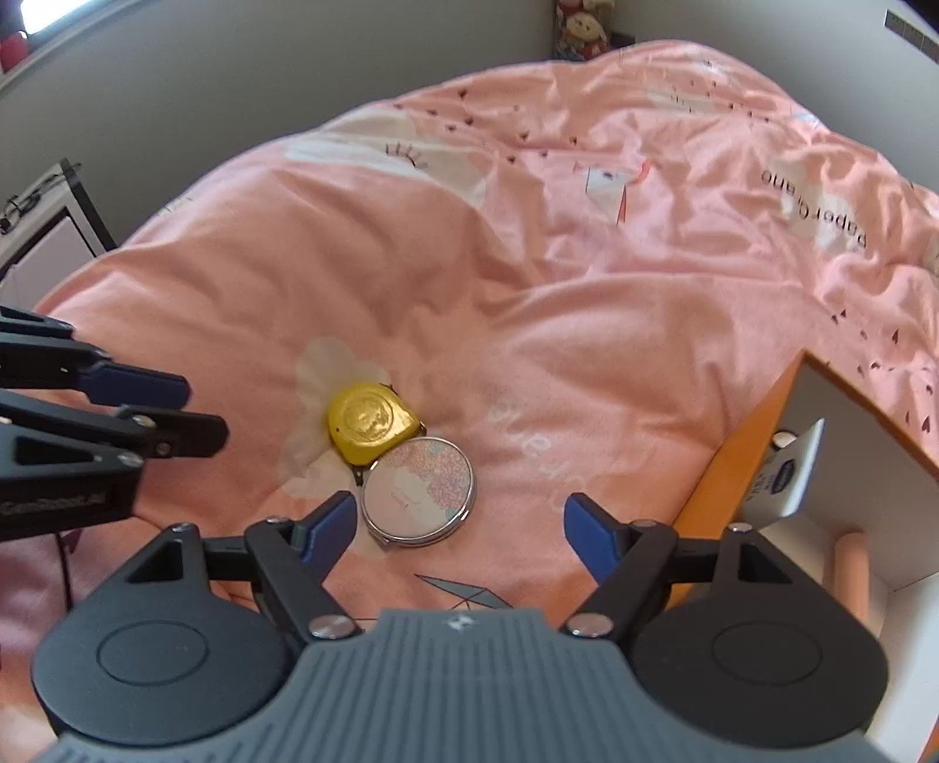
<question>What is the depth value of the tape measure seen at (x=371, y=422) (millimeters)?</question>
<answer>284 millimeters</answer>
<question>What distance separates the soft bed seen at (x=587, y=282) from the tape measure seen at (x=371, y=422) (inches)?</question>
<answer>7.0 inches</answer>
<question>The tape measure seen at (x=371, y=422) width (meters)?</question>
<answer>0.055 meters</answer>
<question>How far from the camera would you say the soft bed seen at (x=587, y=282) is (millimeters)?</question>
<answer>298 millimeters</answer>
